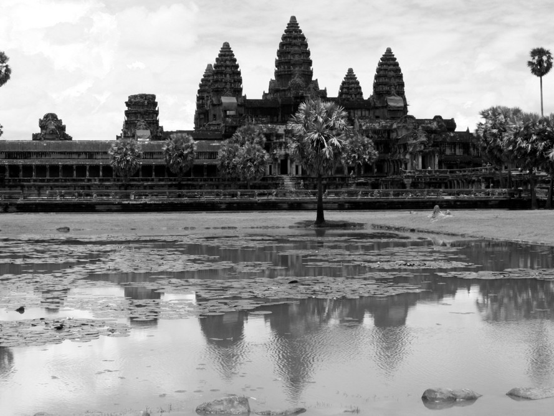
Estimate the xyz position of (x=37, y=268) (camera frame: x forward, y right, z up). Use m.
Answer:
(21.58, -6.18, -1.56)

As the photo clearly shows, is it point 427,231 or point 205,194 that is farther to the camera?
point 205,194

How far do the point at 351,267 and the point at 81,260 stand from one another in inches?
306

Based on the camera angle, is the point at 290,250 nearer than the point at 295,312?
No

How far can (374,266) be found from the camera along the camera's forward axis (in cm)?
2194

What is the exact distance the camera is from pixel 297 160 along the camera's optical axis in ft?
144

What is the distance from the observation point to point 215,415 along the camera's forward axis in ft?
28.7

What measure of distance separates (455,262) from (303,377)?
1330 cm

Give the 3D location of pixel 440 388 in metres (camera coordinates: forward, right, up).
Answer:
(9.44, 1.84, -2.03)

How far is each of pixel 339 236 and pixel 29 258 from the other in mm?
14857

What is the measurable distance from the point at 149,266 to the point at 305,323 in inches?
366

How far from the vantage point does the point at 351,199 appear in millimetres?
61279

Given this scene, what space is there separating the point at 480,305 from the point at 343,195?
1992 inches

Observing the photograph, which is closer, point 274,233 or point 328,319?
point 328,319

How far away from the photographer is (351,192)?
219 feet

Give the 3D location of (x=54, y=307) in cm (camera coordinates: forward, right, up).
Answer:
(1495, -397, -177)

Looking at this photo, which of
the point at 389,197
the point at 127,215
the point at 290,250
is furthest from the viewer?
the point at 389,197

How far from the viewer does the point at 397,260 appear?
23483 mm

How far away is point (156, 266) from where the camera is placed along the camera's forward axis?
22.1 meters

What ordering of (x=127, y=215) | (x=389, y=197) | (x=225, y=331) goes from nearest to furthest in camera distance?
(x=225, y=331)
(x=127, y=215)
(x=389, y=197)

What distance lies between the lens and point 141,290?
1716 cm

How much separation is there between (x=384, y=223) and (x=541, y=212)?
44.9 feet

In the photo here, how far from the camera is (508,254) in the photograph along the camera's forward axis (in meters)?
25.1
